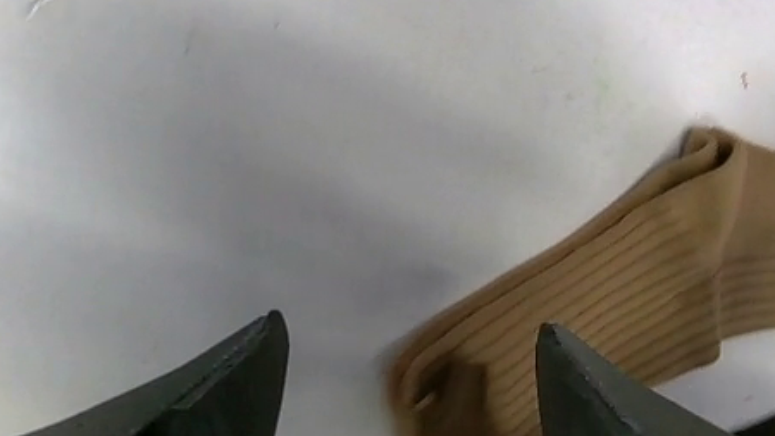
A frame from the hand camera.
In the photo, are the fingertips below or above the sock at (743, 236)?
below
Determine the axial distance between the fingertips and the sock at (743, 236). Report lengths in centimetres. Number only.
9.2
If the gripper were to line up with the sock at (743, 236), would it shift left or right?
right
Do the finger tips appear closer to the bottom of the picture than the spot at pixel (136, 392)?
no
